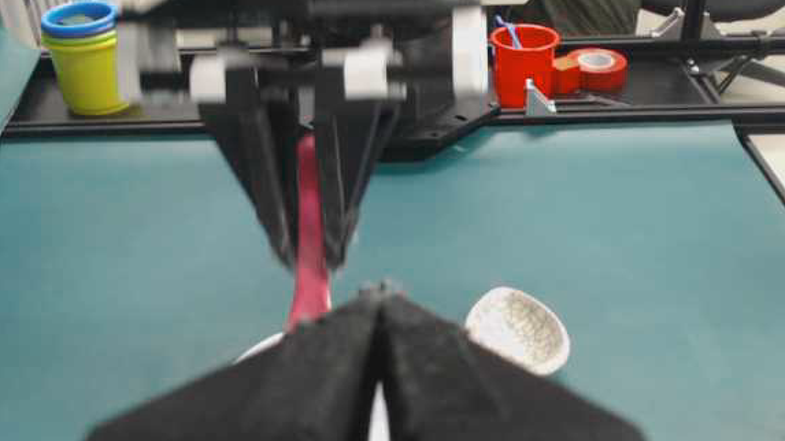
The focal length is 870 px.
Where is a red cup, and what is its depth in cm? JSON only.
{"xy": [518, 65], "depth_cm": 85.3}
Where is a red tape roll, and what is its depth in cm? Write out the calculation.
Position in the image: (603, 67)
Edges: (581, 69), (626, 69)
Apparent span = 626 - 581 = 45 px
Real span: about 4.6 cm
Distance from the camera = focal length * real span / apparent span = 870 * 4.6 / 45 = 88.9 cm
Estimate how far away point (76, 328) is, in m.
0.60
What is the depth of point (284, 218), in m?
0.31
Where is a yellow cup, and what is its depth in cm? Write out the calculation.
Position in the image: (85, 60)
Edges: (79, 38), (92, 114)
Apparent span = sqrt((92 - 79)^2 + (114 - 38)^2) = 77 px
Real span: about 7.4 cm
Distance from the camera = focal length * real span / apparent span = 870 * 7.4 / 77 = 83.6 cm
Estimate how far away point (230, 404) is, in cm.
7.2
